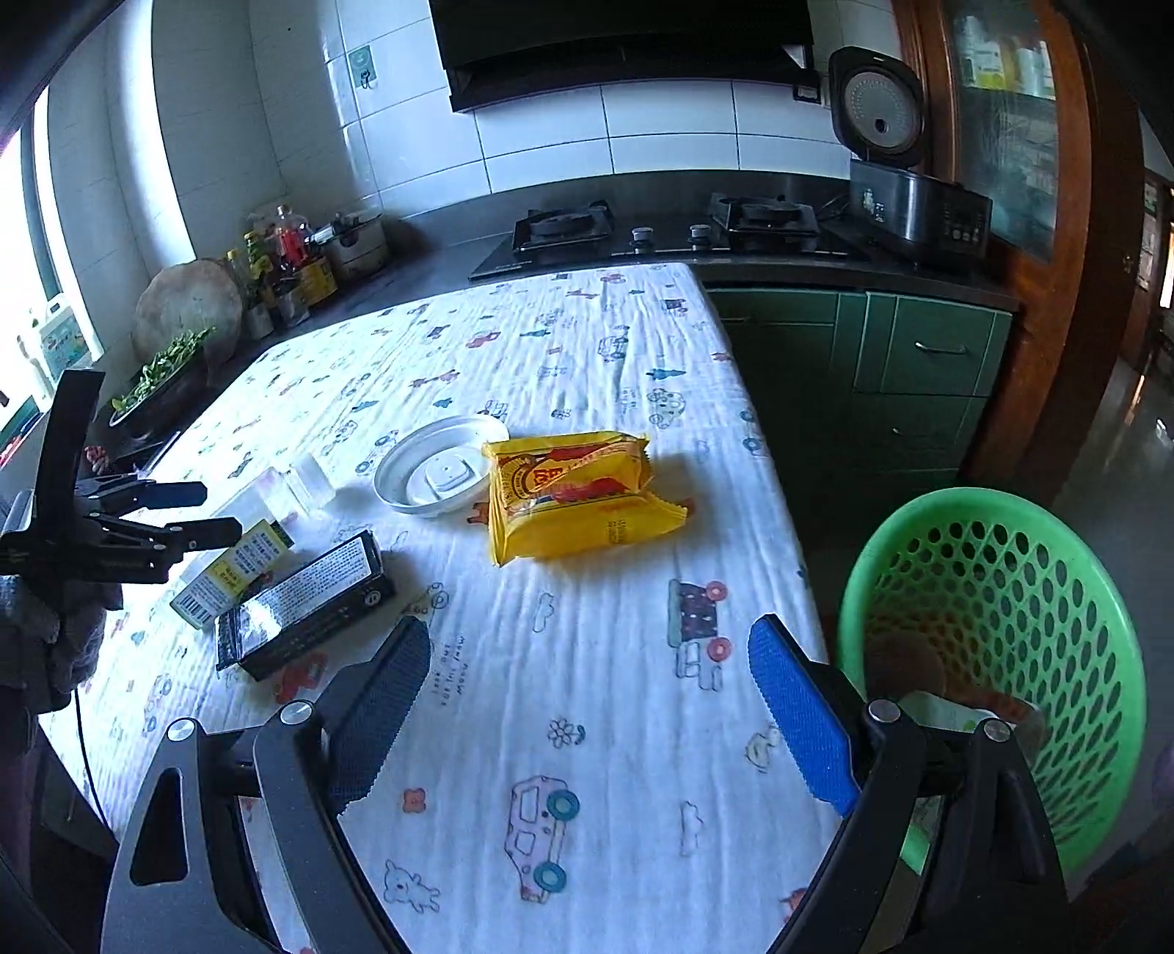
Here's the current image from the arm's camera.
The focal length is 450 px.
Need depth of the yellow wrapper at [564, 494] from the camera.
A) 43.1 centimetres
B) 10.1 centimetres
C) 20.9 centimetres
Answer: C
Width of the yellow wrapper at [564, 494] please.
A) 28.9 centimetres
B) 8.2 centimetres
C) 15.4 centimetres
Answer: B
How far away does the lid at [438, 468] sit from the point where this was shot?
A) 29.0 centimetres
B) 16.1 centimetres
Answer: A
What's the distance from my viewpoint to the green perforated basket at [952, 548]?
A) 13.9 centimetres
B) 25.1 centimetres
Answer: B
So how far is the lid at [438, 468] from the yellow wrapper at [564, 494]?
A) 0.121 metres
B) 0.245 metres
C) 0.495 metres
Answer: A
